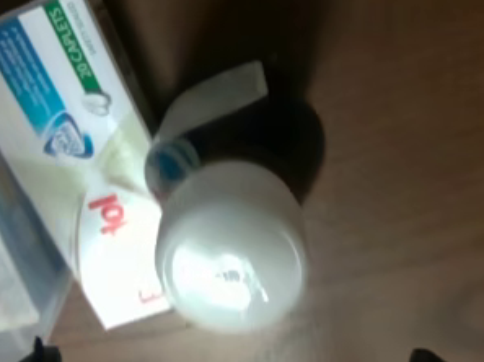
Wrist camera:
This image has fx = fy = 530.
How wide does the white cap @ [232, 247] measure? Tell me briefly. About 2.8 cm across.
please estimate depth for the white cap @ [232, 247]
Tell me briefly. 9.8 cm from the camera.
